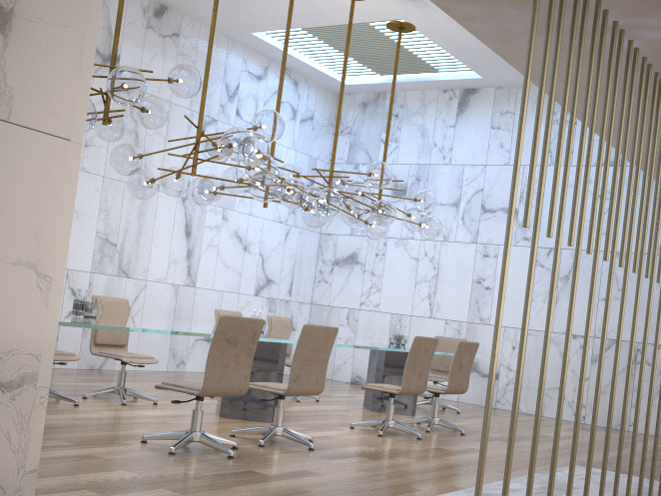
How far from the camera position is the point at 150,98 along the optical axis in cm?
747

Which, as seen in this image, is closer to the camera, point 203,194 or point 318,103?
point 203,194

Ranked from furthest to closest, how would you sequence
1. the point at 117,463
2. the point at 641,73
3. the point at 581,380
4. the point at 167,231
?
the point at 167,231, the point at 117,463, the point at 641,73, the point at 581,380

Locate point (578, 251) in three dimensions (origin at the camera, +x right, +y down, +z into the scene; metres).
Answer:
(1.00, 0.02, 3.55)

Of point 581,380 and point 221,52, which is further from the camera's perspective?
point 221,52

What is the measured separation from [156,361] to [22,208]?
25.8 feet

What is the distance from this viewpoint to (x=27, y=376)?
1.07 meters

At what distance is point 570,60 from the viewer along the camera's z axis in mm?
3326

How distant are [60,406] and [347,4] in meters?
6.27

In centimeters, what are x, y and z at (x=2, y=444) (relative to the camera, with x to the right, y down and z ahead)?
(-39, 23, 104)

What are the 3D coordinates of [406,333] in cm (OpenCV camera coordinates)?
(124, 140, 1439)

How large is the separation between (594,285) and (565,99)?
87 centimetres

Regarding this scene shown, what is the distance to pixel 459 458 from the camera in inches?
297

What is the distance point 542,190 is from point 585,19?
0.75 metres

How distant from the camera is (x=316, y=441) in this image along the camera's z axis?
749cm

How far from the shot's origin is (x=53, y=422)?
6.76m

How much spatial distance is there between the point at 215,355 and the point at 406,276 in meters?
8.66

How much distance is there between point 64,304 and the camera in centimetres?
1106

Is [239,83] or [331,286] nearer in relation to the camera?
[239,83]

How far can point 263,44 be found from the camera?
44.0 ft

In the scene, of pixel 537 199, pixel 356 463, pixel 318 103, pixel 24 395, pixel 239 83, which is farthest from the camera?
pixel 318 103

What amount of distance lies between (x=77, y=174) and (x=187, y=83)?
6290mm

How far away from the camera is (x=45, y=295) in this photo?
1.09 metres
